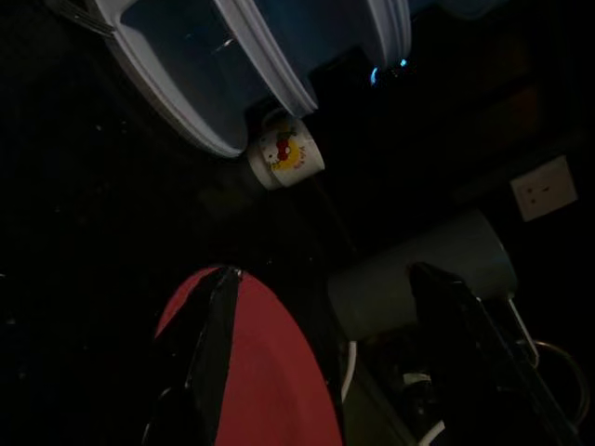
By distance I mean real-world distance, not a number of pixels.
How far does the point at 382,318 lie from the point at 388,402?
0.22 m

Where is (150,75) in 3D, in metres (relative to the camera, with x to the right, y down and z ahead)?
(-0.130, -0.124, 0.328)

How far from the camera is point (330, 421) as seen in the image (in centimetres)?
33.9

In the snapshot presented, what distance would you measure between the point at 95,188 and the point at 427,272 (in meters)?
0.20

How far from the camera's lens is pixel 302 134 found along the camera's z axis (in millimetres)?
494

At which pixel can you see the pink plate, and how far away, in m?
(269, 382), 0.301 m

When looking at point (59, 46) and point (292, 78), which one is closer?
point (59, 46)

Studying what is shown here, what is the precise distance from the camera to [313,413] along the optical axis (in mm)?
332

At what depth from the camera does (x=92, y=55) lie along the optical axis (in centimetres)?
28.6

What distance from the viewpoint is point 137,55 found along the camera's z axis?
1.053ft

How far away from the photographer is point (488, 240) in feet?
1.68

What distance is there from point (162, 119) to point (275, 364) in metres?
0.24

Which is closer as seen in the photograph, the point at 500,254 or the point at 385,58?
the point at 385,58

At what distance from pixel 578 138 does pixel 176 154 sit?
620 millimetres

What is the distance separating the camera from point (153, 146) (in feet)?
1.02

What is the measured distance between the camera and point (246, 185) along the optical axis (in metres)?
0.47

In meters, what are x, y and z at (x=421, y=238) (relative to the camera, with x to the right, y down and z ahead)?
(0.177, 0.026, 0.566)

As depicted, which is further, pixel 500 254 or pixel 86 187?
pixel 500 254
